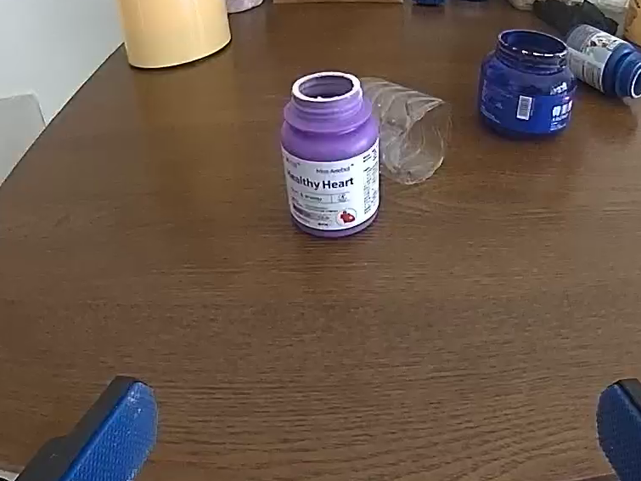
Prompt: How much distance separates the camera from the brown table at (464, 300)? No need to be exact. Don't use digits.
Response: Twelve inches.

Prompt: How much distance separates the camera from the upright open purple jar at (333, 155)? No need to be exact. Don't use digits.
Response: Twelve inches.

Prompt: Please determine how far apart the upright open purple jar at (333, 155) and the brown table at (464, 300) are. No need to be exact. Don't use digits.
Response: Five inches.

